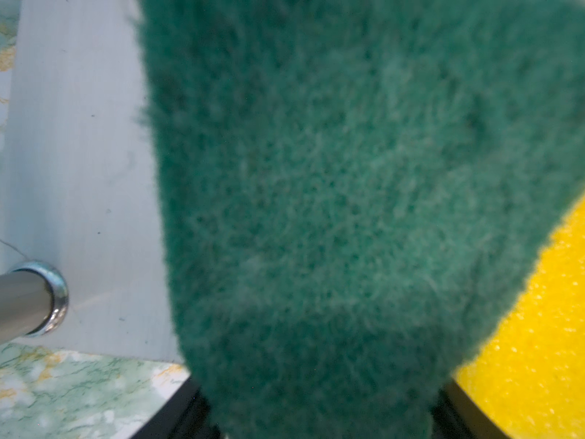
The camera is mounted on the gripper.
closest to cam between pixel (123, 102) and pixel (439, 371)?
pixel (439, 371)
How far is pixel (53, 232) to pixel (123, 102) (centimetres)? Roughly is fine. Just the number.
6
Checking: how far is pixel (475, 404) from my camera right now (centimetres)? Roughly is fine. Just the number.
6
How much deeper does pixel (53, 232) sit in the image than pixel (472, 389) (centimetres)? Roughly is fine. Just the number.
3
